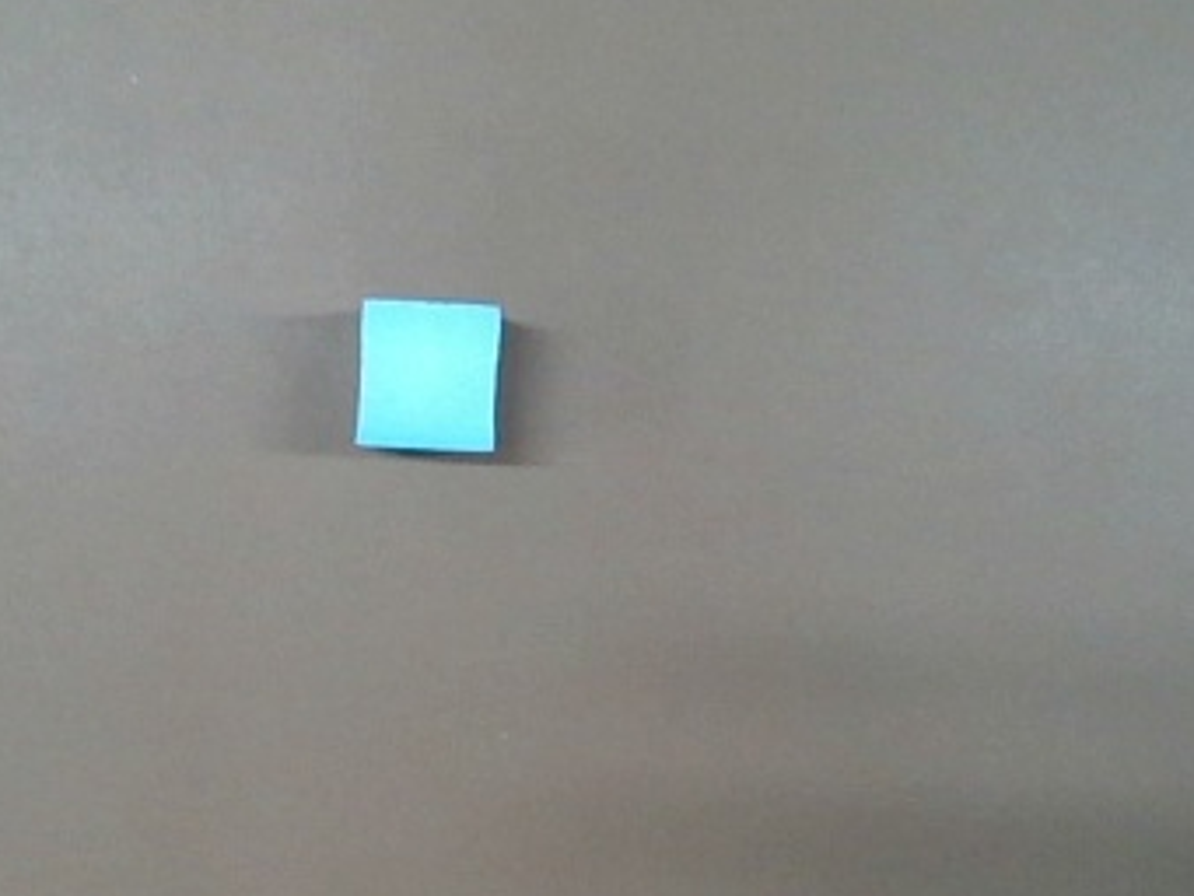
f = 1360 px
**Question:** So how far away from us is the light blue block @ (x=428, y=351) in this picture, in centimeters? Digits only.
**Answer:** 57.2

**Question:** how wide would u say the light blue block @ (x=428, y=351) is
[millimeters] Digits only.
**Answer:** 56

